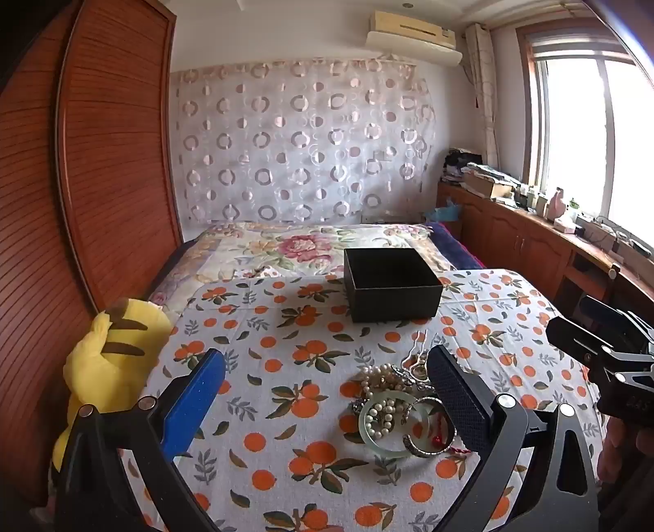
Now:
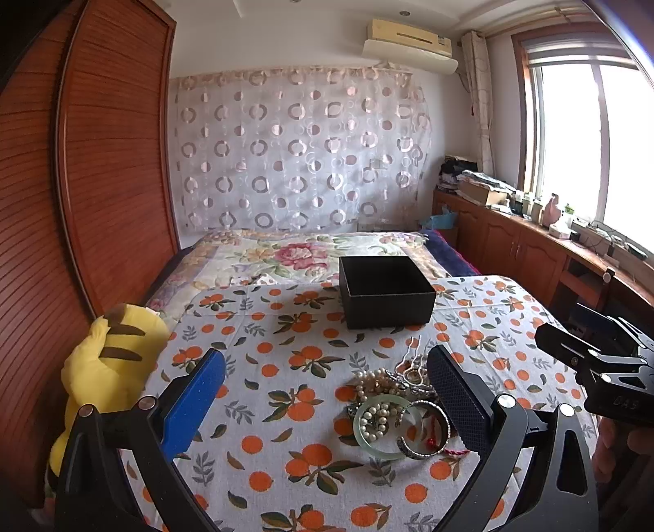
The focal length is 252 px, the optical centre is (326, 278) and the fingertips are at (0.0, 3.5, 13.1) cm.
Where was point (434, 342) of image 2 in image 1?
[440, 337]
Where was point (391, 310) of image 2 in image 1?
[397, 304]
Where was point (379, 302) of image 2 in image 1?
[385, 294]
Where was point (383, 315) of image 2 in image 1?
[388, 309]
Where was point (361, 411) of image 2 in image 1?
[366, 407]
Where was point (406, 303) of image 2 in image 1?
[411, 296]
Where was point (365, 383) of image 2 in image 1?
[371, 378]
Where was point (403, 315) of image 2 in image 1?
[409, 309]
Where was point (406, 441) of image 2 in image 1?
[412, 439]
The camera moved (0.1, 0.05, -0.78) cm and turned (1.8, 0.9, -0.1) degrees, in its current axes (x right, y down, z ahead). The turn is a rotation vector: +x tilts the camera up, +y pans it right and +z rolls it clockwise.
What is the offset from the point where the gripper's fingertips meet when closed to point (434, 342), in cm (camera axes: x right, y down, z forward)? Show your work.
In image 1: (440, 337)
Lens distortion: small
With the camera's turn undone = (440, 337) rotated by (-1.8, -0.9, 0.1) degrees = (436, 345)
Shift in y = 345 - 342 = 3 px, too small to triangulate
Depth ≈ 32.3 cm
Right of the camera ≈ 15.2 cm
Down from the camera ≈ 9.0 cm
From the fingertips = (right, down, depth) - fingertips = (15.2, 9.0, 32.3) - (0.0, 3.5, 13.1) = (15.2, 5.5, 19.2) cm
Between the fingers? no
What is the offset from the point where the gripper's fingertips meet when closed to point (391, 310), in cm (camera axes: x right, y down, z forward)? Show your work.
In image 1: (397, 304)
Lens distortion: small
With the camera's turn undone = (397, 304) rotated by (-1.8, -0.9, 0.1) degrees = (393, 312)
Shift in x = 393 - 391 = 2 px, too small to triangulate
Depth ≈ 33.8 cm
Right of the camera ≈ 9.0 cm
Down from the camera ≈ 4.4 cm
From the fingertips = (right, down, depth) - fingertips = (9.0, 4.4, 33.8) - (0.0, 3.5, 13.1) = (9.0, 0.9, 20.7) cm
Between the fingers? no
